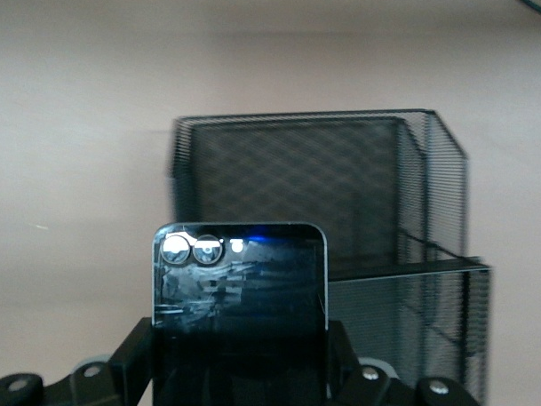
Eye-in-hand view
> Say the depth of the basket at (300,171). Reply in plain English.
From the lens, the basket at (300,171) is about 15.6 inches away.
> How distant is the small squarish black phone at (239,278) from the spot at pixel (309,268)? Reply in plain English.
In the real scene, the spot at pixel (309,268) and the small squarish black phone at (239,278) are separated by 1.2 inches, point to point.
> Is the small squarish black phone at (239,278) at less than 2 inches from the camera?
no
> Identify the one closer to the camera: the spot at pixel (10,300) or the spot at pixel (422,383). Reply in plain English.
Of the spot at pixel (10,300) and the spot at pixel (422,383), nearest the camera position is the spot at pixel (422,383).
> Which is further into the scene, the spot at pixel (138,355) or the spot at pixel (273,40)? Reply in plain English.
Ranking the spot at pixel (138,355) and the spot at pixel (273,40) by depth, the farther comes out as the spot at pixel (273,40).
> Measure how far the spot at pixel (147,187) and the basket at (300,171) are from each other. Reply in plain English.
Measured point to point, the spot at pixel (147,187) and the basket at (300,171) are 6.8 inches apart.
> The spot at pixel (309,268) is it farther from camera than the spot at pixel (147,187)?
no
> What distance is the spot at pixel (137,266) from the camera at? Reply in plain English.
The camera sees the spot at pixel (137,266) at a depth of 15.3 inches.
